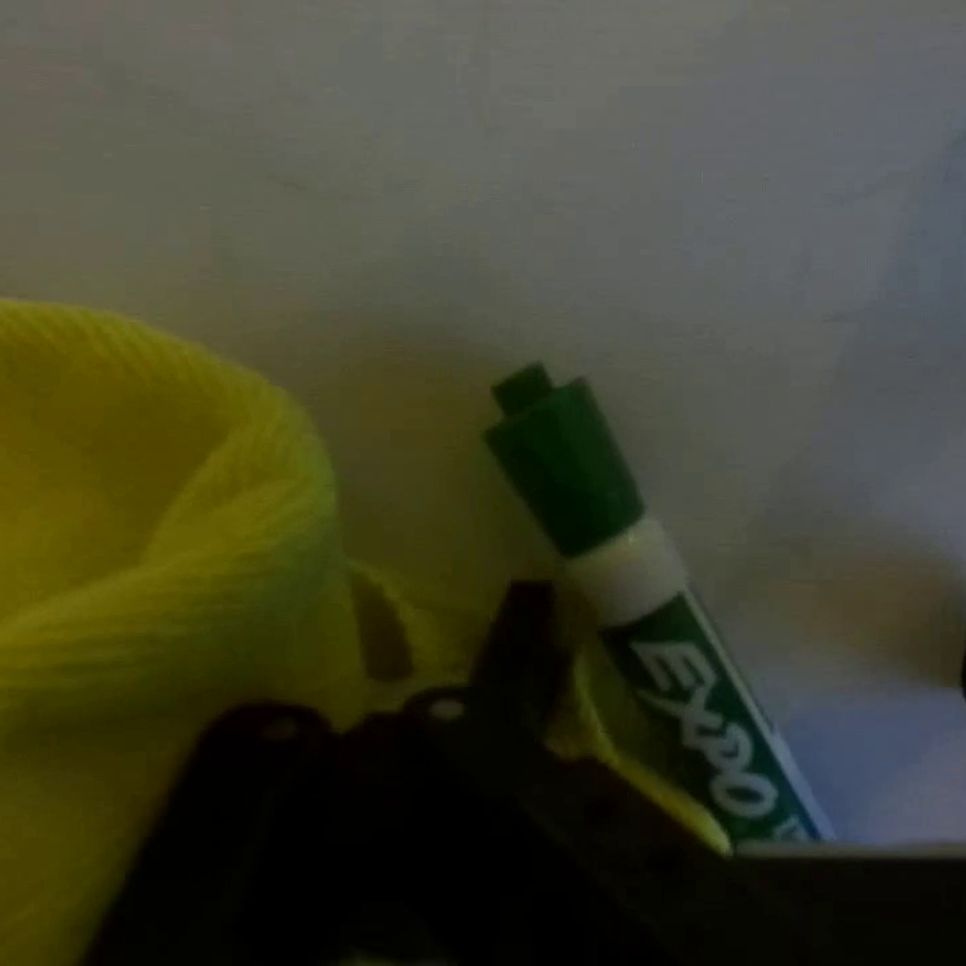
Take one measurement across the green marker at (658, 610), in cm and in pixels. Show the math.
True size ≈ 1.5 cm
Edges: (603, 641), (692, 592)
Size in the image = √((692 − 603)² + (641 − 592)²) = 102 px
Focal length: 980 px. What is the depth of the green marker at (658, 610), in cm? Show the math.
Distance from the camera = focal length × true size / size in the image = 980 × 1.5 / 102 = 14.4 cm
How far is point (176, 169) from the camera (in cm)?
15.3
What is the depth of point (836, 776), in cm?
16.9
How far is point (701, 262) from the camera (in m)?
0.157
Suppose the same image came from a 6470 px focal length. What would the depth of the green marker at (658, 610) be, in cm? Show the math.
Distance from the camera = focal length × true size / size in the image = 6470 × 1.5 / 102 = 95.1 cm
